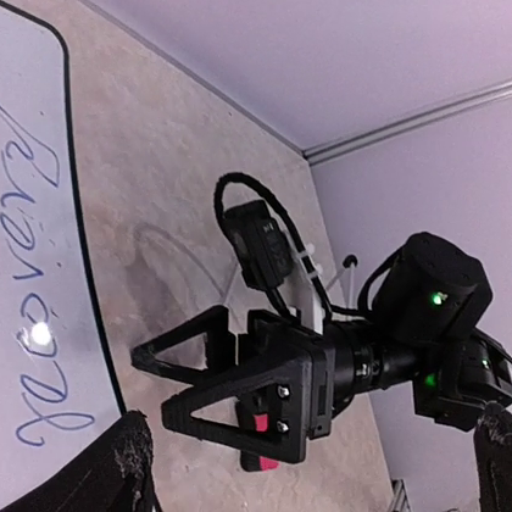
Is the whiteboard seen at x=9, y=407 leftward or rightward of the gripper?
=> Left.
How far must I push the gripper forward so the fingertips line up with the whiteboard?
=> About 5.0 cm.
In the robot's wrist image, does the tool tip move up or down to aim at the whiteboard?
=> Down.
